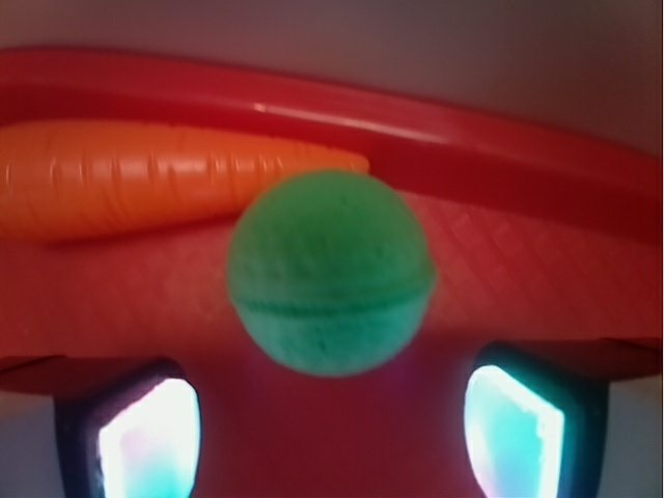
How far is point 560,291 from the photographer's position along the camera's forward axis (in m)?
0.092

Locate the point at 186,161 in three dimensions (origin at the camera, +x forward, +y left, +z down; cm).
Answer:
(7.9, 3.0, -2.2)

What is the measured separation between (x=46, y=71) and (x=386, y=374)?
12.2 centimetres

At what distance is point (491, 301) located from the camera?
0.091 m

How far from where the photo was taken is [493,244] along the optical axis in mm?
92

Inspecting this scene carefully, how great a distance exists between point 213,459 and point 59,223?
0.232 feet

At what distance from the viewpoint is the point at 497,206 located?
9.3cm

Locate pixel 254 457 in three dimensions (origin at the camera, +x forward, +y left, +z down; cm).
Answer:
(8.8, 1.6, 5.3)

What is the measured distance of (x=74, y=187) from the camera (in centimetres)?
7.5

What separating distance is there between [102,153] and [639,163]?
0.136 meters

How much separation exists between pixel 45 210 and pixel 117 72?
1.56 inches

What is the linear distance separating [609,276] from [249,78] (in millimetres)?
114

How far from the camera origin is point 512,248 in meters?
0.092

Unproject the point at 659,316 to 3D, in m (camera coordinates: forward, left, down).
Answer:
(0.092, -0.104, 0.019)

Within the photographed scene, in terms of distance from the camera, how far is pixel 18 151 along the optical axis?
7.2 centimetres

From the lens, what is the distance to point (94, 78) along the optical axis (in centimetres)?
8.3

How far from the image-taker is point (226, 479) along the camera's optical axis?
87 mm
